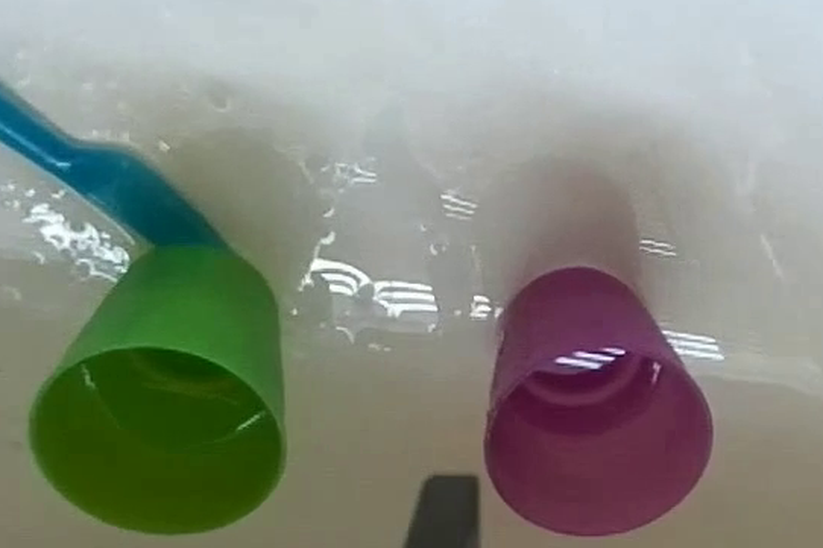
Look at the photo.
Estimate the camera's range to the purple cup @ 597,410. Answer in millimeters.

419 mm.

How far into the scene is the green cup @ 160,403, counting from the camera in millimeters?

405 mm.

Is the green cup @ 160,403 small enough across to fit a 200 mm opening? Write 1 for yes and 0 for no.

1

